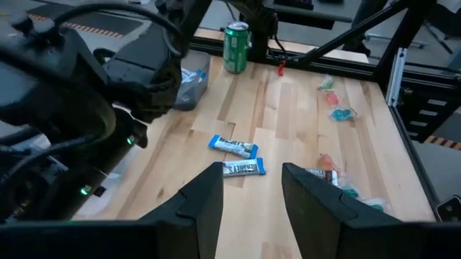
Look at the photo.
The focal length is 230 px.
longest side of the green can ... 12.7 cm
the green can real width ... 6.1 cm
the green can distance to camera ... 56.9 cm
